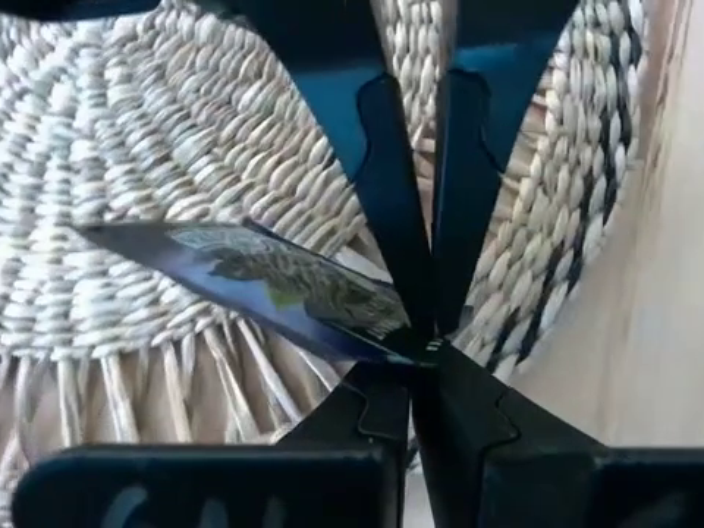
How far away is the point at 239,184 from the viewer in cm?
15.7

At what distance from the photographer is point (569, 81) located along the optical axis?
0.158 m

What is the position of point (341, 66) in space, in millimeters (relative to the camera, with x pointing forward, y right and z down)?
(75, -2, -31)

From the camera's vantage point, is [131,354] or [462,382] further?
[131,354]

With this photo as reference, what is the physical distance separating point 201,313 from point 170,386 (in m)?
0.023

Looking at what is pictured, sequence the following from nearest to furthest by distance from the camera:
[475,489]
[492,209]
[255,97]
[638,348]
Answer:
[475,489], [492,209], [638,348], [255,97]

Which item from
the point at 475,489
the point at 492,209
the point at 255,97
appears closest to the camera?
the point at 475,489

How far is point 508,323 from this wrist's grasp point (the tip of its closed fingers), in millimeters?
43

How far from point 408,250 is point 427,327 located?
0.018m

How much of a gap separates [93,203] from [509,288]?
5.38 inches

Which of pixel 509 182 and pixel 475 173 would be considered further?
pixel 509 182

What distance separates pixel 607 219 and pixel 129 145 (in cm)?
15.8

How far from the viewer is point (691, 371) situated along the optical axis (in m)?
0.133

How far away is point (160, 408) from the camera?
0.463 feet

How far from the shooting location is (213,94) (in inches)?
6.54

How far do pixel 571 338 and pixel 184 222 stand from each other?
0.368 feet

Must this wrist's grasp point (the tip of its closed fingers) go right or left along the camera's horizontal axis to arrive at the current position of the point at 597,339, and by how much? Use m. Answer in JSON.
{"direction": "right", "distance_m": 0.058}

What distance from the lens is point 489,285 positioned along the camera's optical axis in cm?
14.1

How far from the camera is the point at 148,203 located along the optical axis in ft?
0.518

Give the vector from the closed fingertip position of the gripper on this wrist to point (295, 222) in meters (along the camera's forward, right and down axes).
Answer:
(0.044, -0.033, -0.033)

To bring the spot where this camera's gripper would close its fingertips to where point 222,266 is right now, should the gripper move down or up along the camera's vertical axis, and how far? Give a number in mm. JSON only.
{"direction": "up", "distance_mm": 19}

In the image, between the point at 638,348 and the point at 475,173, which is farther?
the point at 638,348

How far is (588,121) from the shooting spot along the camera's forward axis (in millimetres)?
153

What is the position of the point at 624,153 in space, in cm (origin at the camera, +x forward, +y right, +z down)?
(14.8, 8.8, -3.6)

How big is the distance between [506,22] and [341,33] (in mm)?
25

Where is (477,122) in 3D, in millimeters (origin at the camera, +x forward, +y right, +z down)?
(77, 21, -23)

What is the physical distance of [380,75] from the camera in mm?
76
